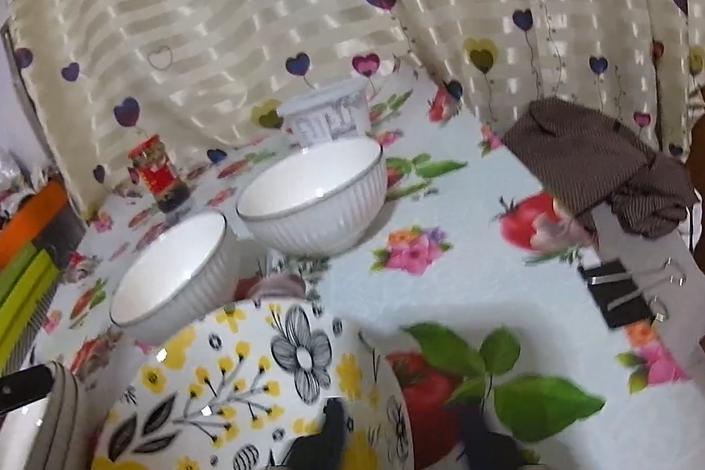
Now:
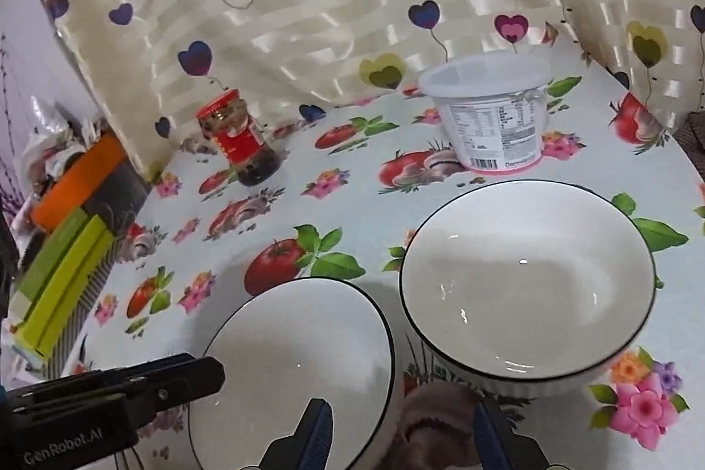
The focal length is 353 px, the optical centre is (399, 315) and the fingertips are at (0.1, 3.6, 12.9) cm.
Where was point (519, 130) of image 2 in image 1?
[342, 128]
